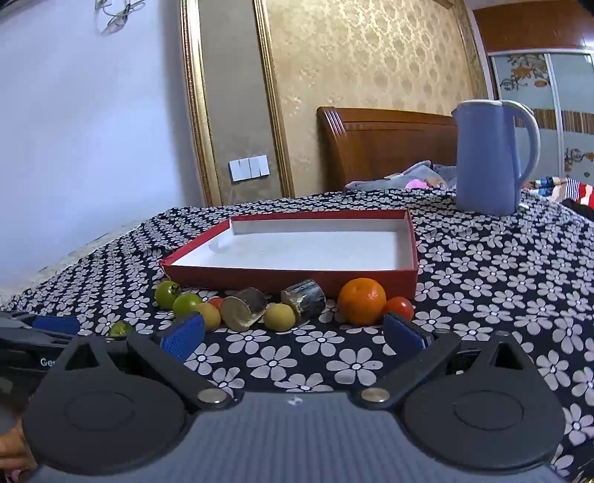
deeper of the surface at <94, 296> and the surface at <406, 20>	The surface at <406, 20>.
the surface at <465, 41> camera range	178.2 cm.
the surface at <467, 192> / the surface at <465, 41> distance	269.9 cm.
the surface at <216, 201> depth value	111.4 cm.
the surface at <81, 189> depth (from camera)	85.1 cm.
the surface at <153, 125> distance from lens	98.7 cm.
